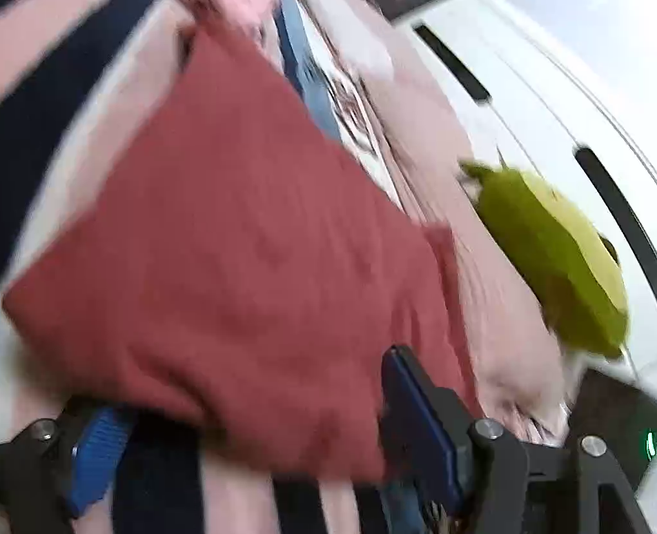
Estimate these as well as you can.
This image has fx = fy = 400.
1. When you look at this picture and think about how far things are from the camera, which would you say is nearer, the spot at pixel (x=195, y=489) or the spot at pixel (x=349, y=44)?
the spot at pixel (x=195, y=489)
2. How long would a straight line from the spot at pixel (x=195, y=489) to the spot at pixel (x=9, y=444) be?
2.6 inches
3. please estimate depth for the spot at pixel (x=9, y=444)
2.2 inches
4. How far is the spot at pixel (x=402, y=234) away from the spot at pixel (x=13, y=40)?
12.7 inches
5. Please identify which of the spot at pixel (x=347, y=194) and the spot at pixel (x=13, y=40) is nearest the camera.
the spot at pixel (x=13, y=40)
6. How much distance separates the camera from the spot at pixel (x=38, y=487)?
2.0 inches
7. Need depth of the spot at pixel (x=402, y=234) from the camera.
13.8 inches
